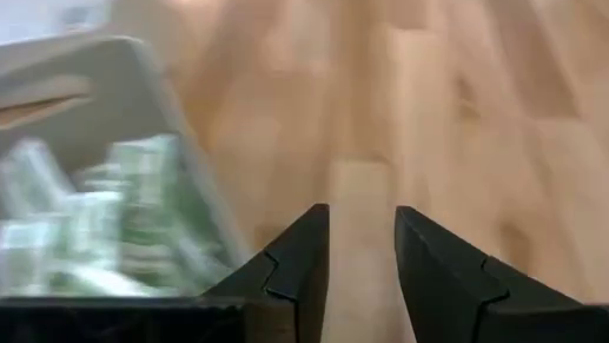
Operator: Would you say the spot at pixel (x=547, y=215) lies more than 90 mm from where the camera is?
Robot: Yes
Operator: If you measured straight from the spot at pixel (x=604, y=74) to the spot at pixel (x=547, y=215) with a ruler, what would you get (mm)? Use a full sentence.
Robot: The distance separating the spot at pixel (x=604, y=74) and the spot at pixel (x=547, y=215) is roughly 147 mm.
Operator: What is the depth value of the spot at pixel (x=586, y=274) (mm)? Use a full sentence.
Robot: In this image, the depth of the spot at pixel (x=586, y=274) is roughly 198 mm.
Operator: closer one? the spot at pixel (x=425, y=284) / the spot at pixel (x=146, y=8)
Use a full sentence.
Robot: The nearer to the camera, of the spot at pixel (x=425, y=284) and the spot at pixel (x=146, y=8), is the spot at pixel (x=425, y=284).
Operator: how far is the spot at pixel (x=423, y=119) from the spot at pixel (x=146, y=8) in real life
Report lengths in mm. Use a full sentence.
Robot: In the real scene, the spot at pixel (x=146, y=8) and the spot at pixel (x=423, y=119) are separated by 219 mm, point to point.
Operator: Can you tell how far the spot at pixel (x=604, y=74) is from the camera (mm)? Use a full sentence.
Robot: The camera sees the spot at pixel (x=604, y=74) at a depth of 277 mm.
Operator: How far is the spot at pixel (x=265, y=336) from the spot at pixel (x=586, y=274) (mm)? Use a full sentence.
Robot: In the real scene, the spot at pixel (x=265, y=336) and the spot at pixel (x=586, y=274) are separated by 230 mm, point to point.
